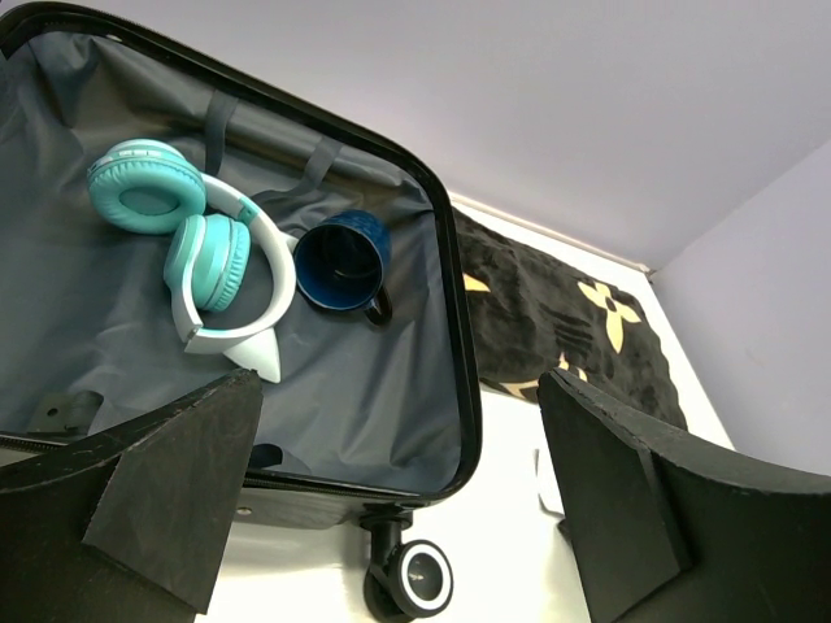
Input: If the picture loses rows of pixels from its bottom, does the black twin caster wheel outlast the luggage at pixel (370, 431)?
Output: No
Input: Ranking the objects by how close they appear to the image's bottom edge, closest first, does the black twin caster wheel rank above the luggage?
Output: Yes
